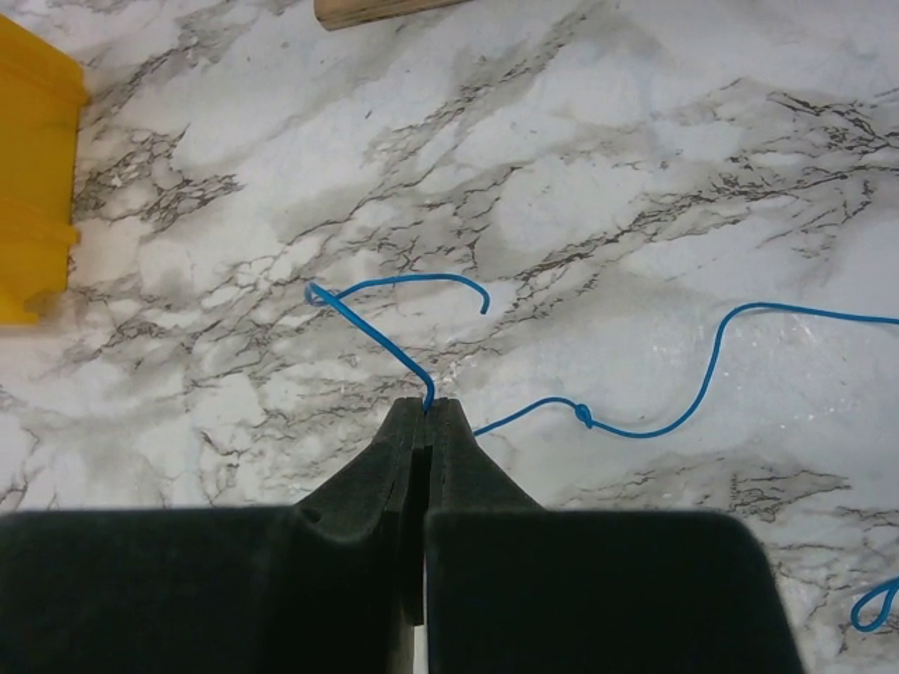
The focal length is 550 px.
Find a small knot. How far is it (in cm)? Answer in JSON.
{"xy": [582, 410], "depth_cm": 23.0}
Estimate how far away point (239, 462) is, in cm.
27.7
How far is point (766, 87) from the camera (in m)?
0.223
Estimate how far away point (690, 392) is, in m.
0.219
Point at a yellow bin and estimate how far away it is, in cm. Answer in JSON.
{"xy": [42, 90], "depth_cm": 31.5}
